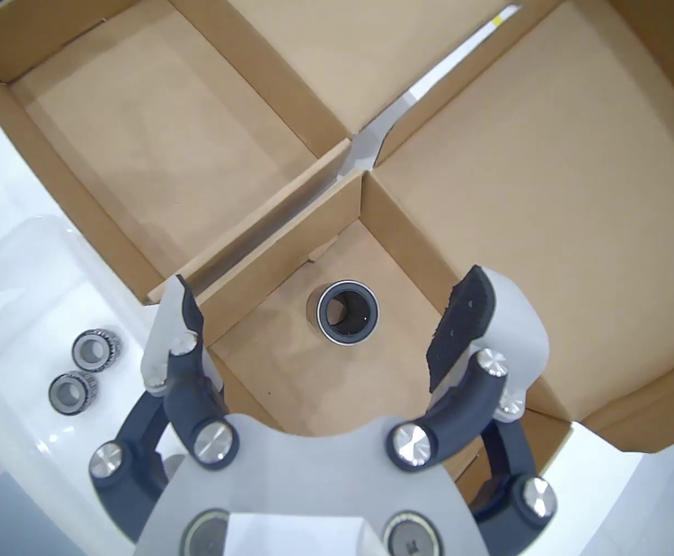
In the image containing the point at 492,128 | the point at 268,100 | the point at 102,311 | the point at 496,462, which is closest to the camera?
the point at 496,462

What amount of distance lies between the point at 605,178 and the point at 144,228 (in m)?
0.385

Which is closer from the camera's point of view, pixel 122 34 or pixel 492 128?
pixel 492 128

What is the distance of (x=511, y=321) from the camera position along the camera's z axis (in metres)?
0.079

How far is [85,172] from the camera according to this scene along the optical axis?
22.9 cm

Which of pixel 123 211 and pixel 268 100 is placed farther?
pixel 268 100

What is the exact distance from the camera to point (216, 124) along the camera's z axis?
0.256 metres

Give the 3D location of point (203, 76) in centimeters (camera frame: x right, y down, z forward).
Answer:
(-14.4, -21.5, 25.5)

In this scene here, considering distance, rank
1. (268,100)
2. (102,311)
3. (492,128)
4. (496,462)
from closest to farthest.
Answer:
(496,462)
(492,128)
(102,311)
(268,100)

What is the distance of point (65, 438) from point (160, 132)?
30.5 centimetres

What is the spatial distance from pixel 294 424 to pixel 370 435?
23.0 cm

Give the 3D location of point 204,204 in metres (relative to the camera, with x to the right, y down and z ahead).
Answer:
(-0.132, -0.073, 0.250)

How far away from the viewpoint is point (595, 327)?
212mm

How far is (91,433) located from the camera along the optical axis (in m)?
0.224

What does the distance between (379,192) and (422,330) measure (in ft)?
0.508

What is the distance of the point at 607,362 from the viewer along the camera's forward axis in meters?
0.219

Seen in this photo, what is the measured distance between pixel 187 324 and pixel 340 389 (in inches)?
8.38

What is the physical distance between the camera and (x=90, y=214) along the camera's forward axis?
204 millimetres

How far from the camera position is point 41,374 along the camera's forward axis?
21.8cm

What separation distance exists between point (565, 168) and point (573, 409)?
0.212m

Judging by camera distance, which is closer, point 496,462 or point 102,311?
point 496,462

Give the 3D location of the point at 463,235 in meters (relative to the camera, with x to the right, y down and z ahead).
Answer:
(0.102, -0.035, 0.214)

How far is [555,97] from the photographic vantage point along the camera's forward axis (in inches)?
6.69
